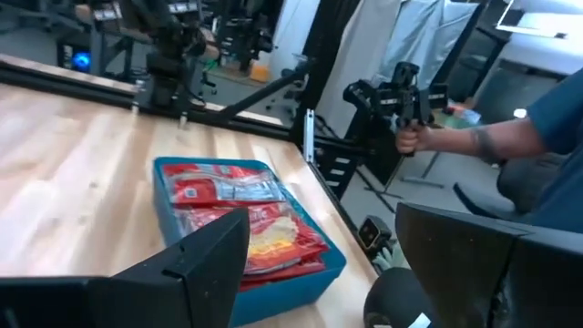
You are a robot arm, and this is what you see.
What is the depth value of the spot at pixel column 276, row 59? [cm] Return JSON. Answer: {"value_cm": 369.2}
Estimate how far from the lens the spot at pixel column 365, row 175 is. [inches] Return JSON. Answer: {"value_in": 117.0}
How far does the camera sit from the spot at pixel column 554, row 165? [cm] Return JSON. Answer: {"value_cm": 129.0}
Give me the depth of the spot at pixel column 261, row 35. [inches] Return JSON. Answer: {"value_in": 71.8}
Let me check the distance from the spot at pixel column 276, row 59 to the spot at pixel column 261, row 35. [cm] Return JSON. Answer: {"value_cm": 194.3}
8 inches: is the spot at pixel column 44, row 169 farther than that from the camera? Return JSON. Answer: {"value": true}
